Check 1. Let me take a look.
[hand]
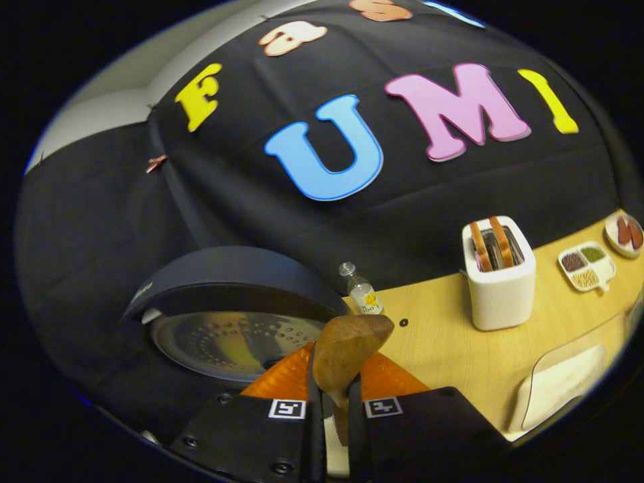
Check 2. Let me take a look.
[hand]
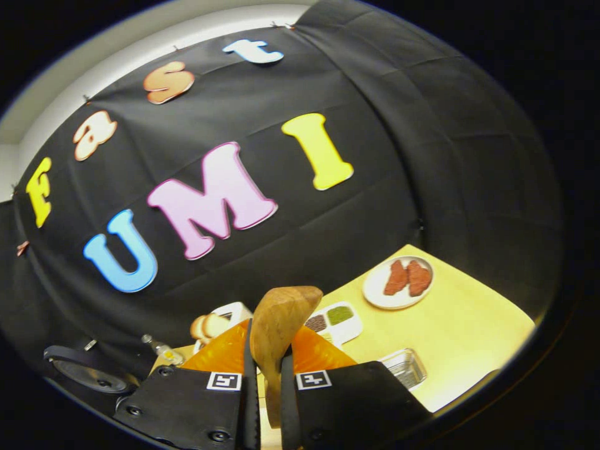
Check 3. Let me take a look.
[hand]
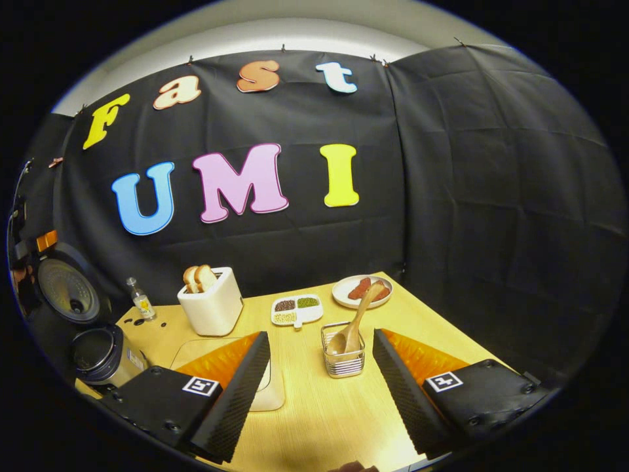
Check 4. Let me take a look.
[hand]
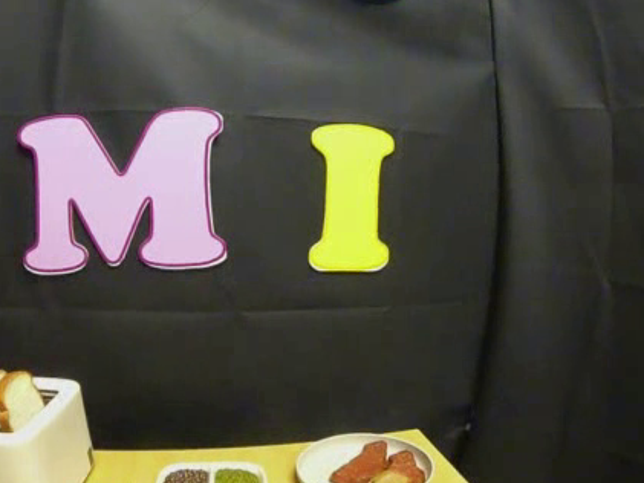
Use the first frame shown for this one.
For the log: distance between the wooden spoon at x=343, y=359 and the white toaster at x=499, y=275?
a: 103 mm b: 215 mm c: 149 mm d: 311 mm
d
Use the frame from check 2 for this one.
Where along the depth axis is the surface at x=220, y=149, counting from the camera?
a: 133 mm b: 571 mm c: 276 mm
b
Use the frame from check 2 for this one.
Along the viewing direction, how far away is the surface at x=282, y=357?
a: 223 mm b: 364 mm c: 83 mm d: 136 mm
c
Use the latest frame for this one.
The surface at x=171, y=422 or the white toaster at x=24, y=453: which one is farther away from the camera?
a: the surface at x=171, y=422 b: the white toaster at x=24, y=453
a
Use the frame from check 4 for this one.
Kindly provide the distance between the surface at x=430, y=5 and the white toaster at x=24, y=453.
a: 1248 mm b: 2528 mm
a
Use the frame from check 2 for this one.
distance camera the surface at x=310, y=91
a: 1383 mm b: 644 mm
b
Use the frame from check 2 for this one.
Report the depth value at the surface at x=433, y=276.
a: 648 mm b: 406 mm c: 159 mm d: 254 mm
b
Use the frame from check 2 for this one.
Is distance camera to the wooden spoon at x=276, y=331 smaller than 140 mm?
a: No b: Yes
b
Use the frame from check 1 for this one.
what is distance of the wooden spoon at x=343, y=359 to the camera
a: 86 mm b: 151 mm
a
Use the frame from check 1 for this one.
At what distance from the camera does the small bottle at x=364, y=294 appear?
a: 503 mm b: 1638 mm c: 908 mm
a
